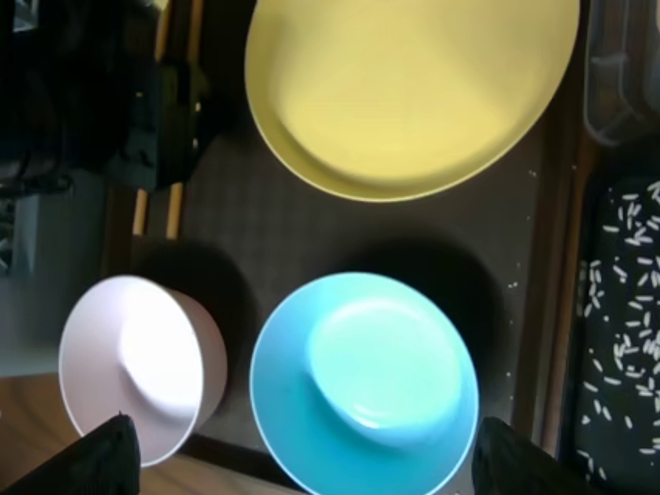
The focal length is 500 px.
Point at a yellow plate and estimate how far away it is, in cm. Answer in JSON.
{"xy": [402, 85], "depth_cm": 29.0}
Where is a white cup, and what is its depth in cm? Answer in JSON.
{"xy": [144, 368], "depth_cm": 36.5}
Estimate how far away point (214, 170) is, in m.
0.347
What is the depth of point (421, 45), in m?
0.286
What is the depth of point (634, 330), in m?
0.244
